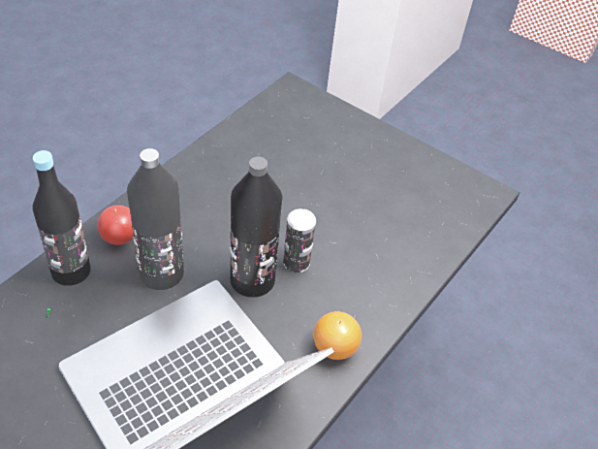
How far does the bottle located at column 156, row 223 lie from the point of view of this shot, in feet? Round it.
about 4 feet
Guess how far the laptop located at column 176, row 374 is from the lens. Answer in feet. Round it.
about 4 feet
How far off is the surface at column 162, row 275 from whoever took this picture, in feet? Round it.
about 4 feet
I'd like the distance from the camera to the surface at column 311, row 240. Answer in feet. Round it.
about 4 feet
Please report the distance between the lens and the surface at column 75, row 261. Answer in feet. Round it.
about 4 feet
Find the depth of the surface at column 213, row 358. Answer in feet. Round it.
about 4 feet
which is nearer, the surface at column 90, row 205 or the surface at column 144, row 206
the surface at column 144, row 206
